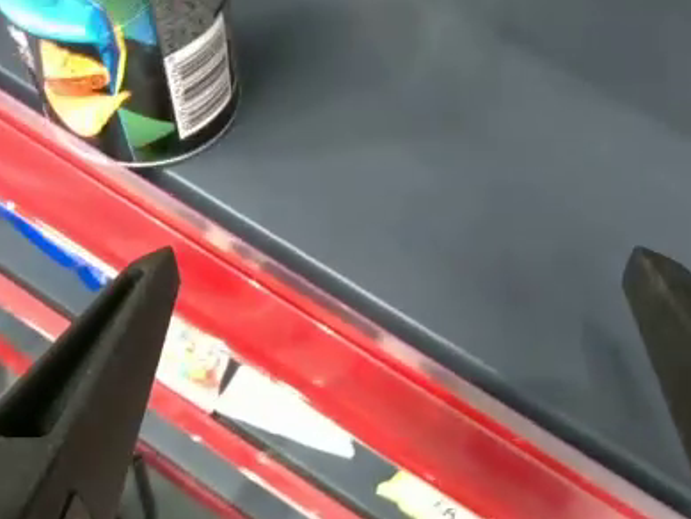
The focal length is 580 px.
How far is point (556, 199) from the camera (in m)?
0.216
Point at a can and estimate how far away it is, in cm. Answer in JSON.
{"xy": [116, 29], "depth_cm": 14.9}
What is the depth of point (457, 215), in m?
0.207
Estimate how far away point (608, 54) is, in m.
0.252
